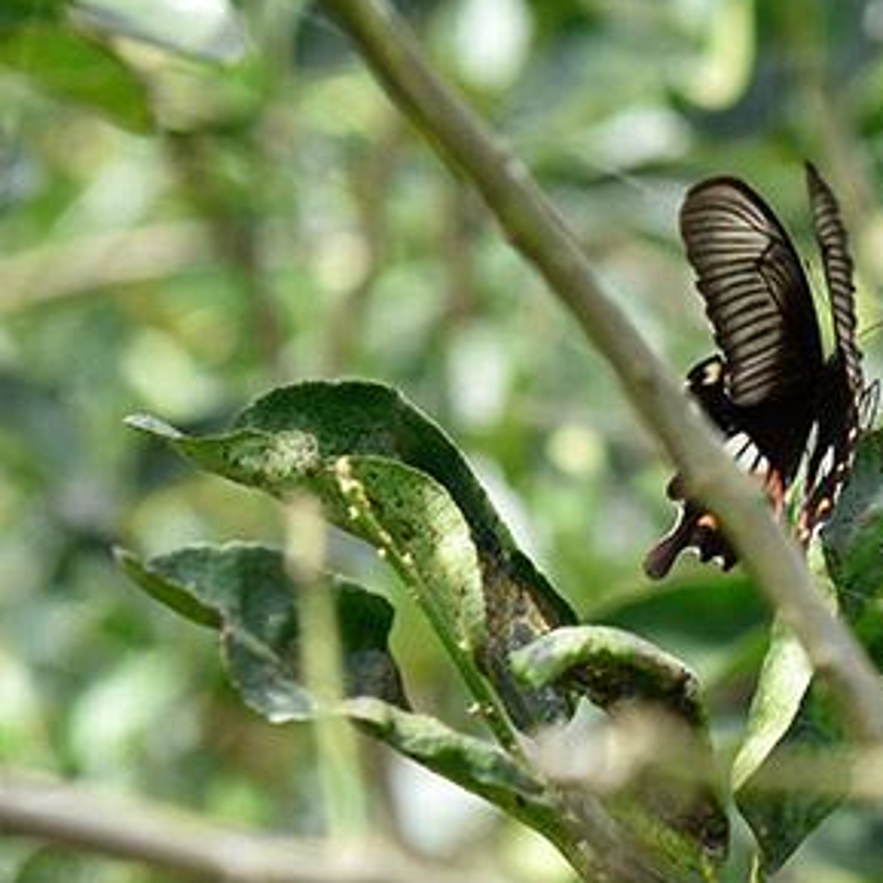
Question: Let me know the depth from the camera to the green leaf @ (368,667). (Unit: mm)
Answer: ~409 millimeters.

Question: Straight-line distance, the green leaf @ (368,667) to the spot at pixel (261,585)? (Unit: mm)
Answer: ~18 millimeters.

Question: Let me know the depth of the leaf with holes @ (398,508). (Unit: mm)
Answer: ~396 millimeters.

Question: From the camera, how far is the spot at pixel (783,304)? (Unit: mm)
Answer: ~554 millimeters.

